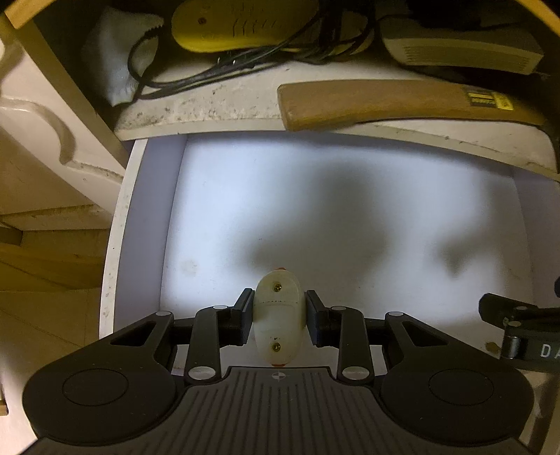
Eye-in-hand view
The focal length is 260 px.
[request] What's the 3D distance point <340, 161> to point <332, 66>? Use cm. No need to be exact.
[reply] 9 centimetres
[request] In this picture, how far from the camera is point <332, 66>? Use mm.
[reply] 168 millimetres
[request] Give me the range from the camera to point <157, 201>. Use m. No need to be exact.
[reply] 0.20 metres
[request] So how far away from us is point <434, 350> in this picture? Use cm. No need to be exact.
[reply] 6 centimetres
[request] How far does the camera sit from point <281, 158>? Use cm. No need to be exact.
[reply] 24 centimetres
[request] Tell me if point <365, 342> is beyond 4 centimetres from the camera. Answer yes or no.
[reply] Yes
